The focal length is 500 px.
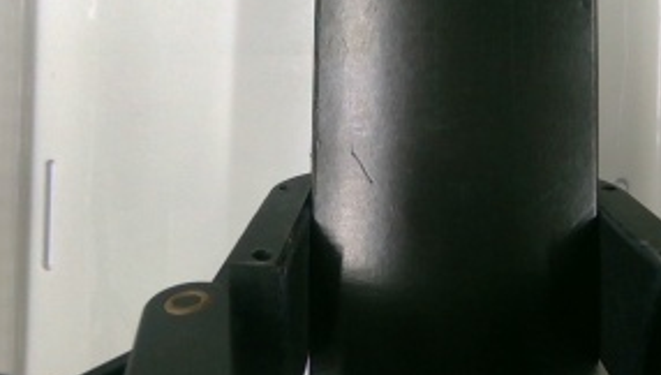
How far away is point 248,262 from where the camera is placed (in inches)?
2.77

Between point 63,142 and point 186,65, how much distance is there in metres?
0.05

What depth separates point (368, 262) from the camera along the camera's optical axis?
0.08 m

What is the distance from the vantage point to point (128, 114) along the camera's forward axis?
16.6 cm

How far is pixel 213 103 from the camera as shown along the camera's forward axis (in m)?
0.16

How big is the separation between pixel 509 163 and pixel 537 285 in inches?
0.79

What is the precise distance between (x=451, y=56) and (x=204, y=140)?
0.10 metres

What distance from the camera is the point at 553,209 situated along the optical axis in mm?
77

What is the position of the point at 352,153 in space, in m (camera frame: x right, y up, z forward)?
(0.004, 0.006, 0.083)

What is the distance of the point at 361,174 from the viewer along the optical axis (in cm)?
8.3

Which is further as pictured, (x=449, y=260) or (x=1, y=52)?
(x=1, y=52)

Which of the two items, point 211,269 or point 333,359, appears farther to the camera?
point 211,269

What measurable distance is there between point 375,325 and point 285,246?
0.066ft

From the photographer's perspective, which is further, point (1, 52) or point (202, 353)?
point (1, 52)

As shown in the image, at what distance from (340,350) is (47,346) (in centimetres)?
13.4

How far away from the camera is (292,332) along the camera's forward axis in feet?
0.25

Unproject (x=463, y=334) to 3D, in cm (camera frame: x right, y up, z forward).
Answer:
(2.1, -2.3, 7.8)

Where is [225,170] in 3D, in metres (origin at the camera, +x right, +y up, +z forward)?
(-0.032, 0.005, 0.159)

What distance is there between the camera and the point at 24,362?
0.576ft

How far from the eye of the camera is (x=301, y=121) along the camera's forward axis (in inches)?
6.03

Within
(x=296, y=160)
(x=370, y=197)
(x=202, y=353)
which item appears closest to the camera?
(x=202, y=353)

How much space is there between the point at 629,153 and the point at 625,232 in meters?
0.07

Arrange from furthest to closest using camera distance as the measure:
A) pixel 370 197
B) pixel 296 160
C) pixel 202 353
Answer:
pixel 296 160 → pixel 370 197 → pixel 202 353
